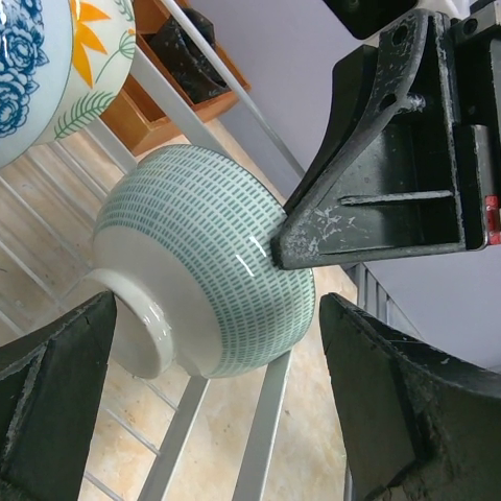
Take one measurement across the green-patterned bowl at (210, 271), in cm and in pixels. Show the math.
True size ≈ 10.0 cm
Opposite edges: (162, 147), (230, 377)
Size in pixels = √((230 − 162)² + (377 − 147)²) = 240 px
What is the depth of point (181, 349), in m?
0.162
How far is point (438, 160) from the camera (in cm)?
16.7
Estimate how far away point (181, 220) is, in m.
0.146
